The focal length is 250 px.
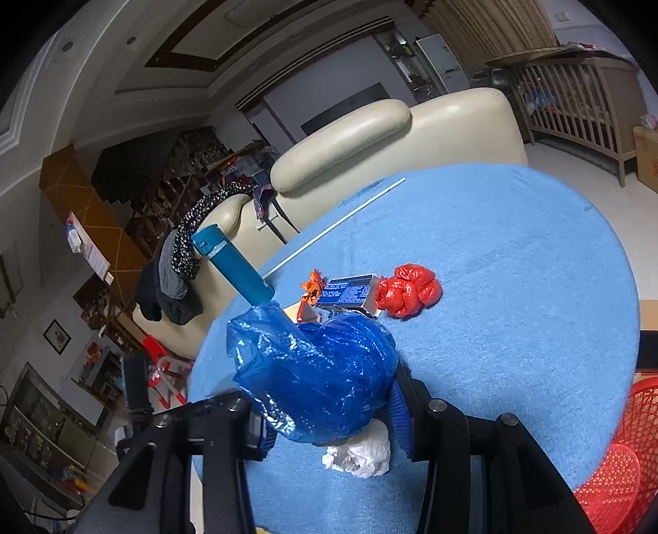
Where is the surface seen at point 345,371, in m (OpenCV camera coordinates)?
(0.005, 0.029, 0.086)

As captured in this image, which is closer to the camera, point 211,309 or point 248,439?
point 248,439

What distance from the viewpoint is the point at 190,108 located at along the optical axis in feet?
9.750

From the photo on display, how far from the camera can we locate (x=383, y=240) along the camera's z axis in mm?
463

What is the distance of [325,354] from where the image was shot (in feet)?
0.286

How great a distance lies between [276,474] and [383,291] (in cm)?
24.2

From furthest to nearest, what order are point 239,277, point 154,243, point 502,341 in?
point 154,243, point 239,277, point 502,341

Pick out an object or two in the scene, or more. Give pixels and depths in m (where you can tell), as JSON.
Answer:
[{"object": "crumpled blue plastic bag", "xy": [317, 369], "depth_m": 0.082}, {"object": "red mesh basket", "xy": [616, 463]}, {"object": "white wad", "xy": [362, 452], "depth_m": 0.109}]

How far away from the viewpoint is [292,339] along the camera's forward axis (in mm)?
85

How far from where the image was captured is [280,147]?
13.455 ft

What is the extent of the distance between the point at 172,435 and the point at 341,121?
83.1cm

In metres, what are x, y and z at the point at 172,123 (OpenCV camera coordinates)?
(-2.639, -2.742, 2.879)

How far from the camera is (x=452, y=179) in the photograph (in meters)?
0.501

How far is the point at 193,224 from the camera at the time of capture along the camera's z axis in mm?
935

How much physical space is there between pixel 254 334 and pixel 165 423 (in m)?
0.046

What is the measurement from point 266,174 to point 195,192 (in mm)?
1113

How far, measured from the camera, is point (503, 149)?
1.877 ft

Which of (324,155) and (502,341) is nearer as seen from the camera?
(502,341)
